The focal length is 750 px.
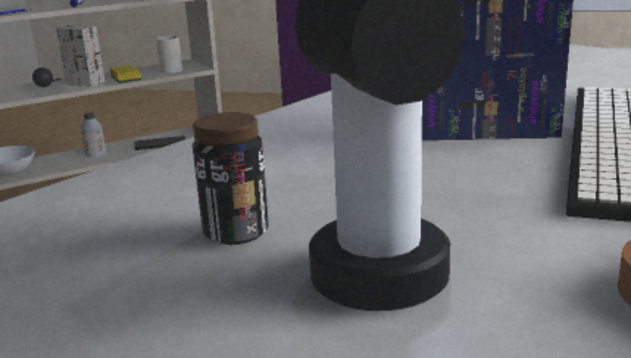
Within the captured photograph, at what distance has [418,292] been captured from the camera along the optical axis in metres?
0.558

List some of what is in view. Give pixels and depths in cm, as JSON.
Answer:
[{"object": "box", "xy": [511, 11], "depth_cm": 86.4}, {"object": "jar", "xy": [230, 177], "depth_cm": 65.0}]

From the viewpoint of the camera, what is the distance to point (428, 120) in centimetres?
91.8

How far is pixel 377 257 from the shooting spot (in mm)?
567

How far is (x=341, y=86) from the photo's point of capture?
53.3 cm

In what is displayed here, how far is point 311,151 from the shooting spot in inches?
35.90

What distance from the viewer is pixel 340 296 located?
565mm
